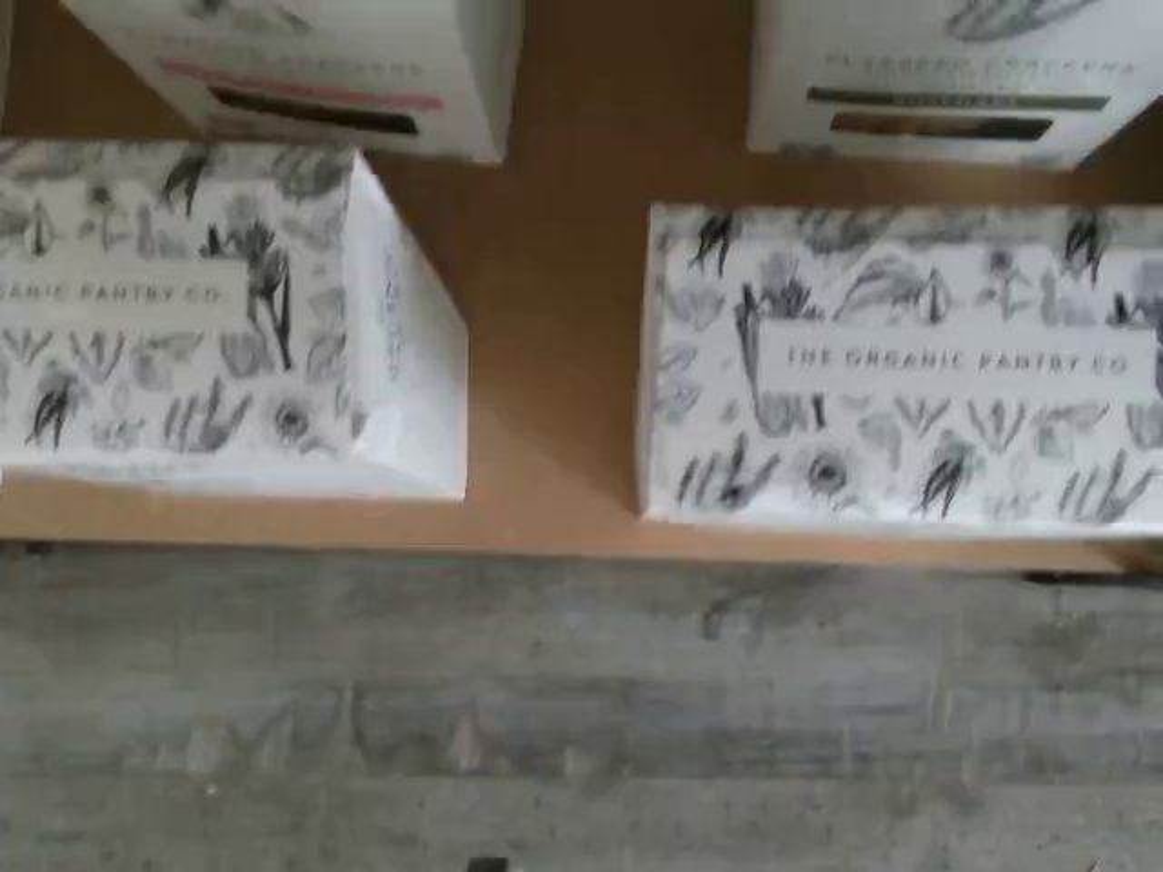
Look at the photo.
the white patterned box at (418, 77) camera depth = 34.0 centimeters
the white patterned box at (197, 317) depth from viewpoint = 22.2 centimeters
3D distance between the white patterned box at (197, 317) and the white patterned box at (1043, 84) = 26.0 centimeters
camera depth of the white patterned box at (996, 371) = 21.9 centimeters
